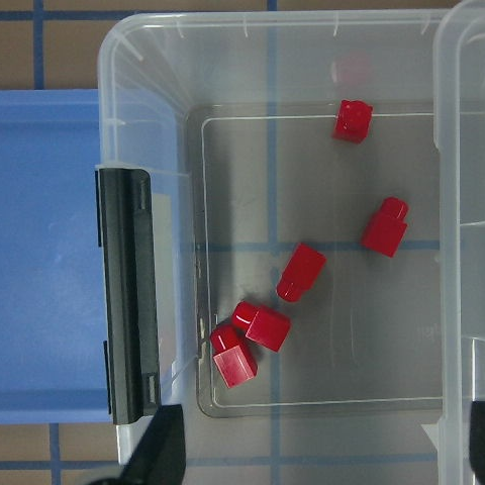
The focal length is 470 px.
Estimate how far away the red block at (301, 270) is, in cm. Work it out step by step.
Physical size ≈ 5.8 cm
Opposite edges: (285, 300), (313, 249)
Size in pixels = √((313 - 285)² + (300 - 249)²) = 58 px
Distance = focal length × physical size / size in pixels = 470 × 5.8 / 58 = 47.0 cm
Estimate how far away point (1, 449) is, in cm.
50.8
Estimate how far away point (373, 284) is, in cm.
50.2
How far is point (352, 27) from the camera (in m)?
0.325
